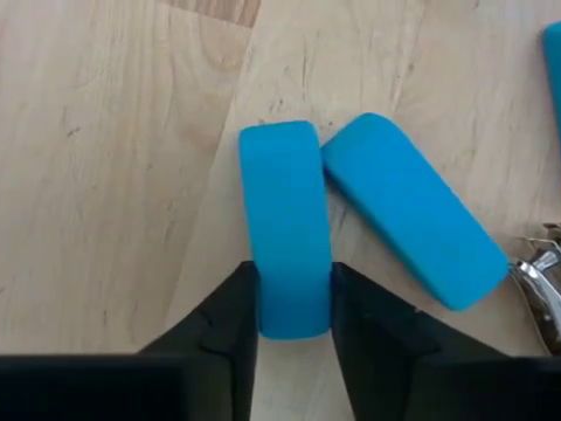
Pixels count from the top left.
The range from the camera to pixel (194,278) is 11 cm.
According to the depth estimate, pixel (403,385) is 6 cm from the camera.
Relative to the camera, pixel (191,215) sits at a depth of 11 cm.
